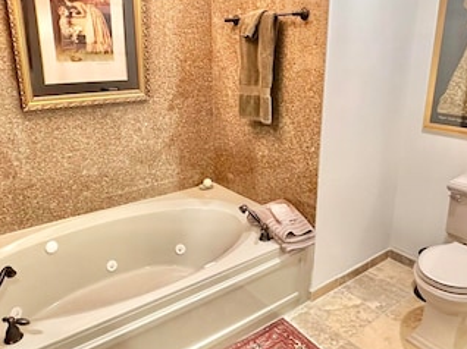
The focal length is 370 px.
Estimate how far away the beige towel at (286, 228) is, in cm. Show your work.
Edge pixels: (267, 202), (305, 247)
Real size: about 32.1 cm
Size in pixels = sqrt((305 - 267)^2 + (247 - 202)^2) = 59 px
Distance = focal length * real size / size in pixels = 370 * 32.1 / 59 = 201.3 cm
